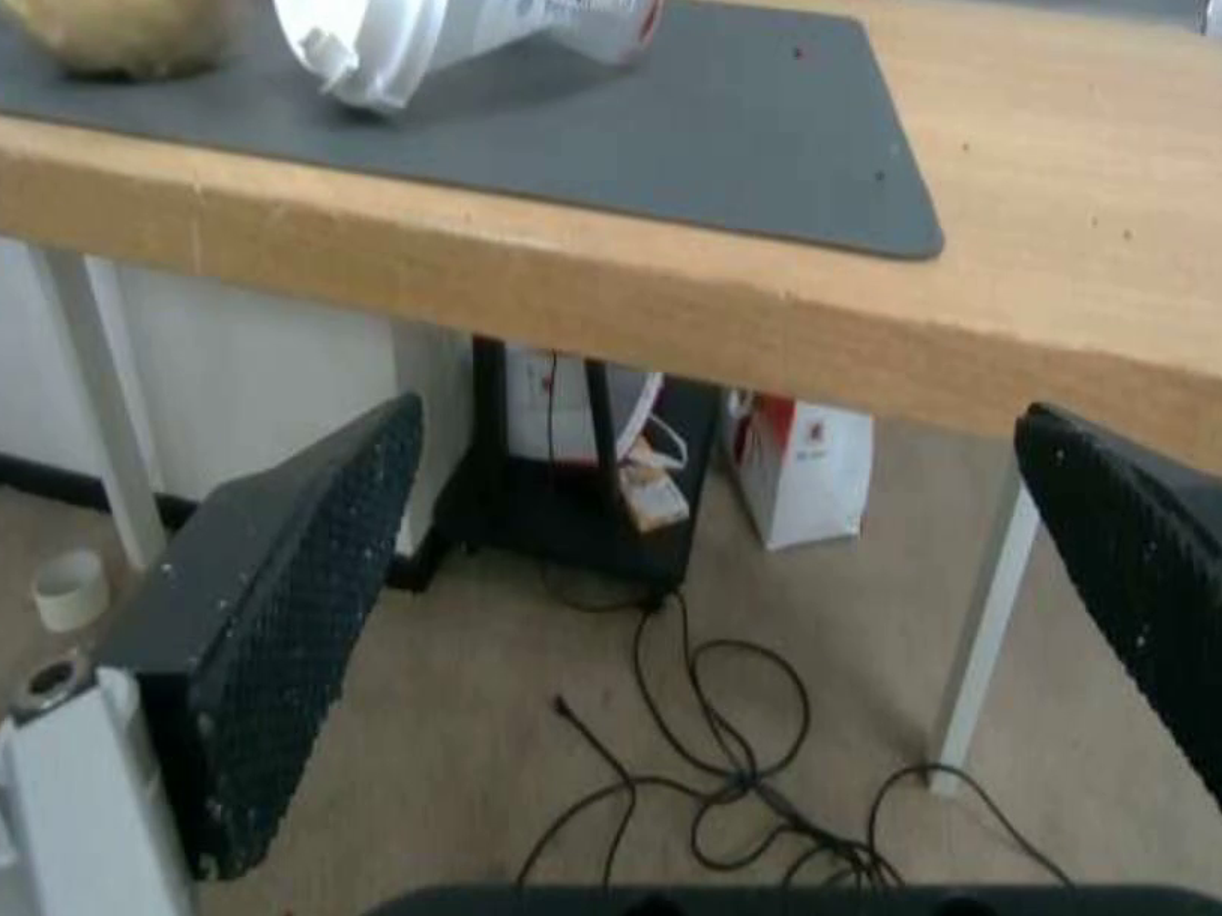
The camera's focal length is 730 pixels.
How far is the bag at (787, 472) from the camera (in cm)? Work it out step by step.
Actual span ~ 24.5 cm
Edge pixels: (734, 469), (869, 477)
Apparent span = sqrt((869 - 734)**2 + (477 - 469)**2) = 135 px
Distance from the camera = focal length * actual span / apparent span = 730 * 24.5 / 135 = 132.5 cm
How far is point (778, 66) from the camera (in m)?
0.345
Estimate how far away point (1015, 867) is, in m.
0.902
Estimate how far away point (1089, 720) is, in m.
1.079
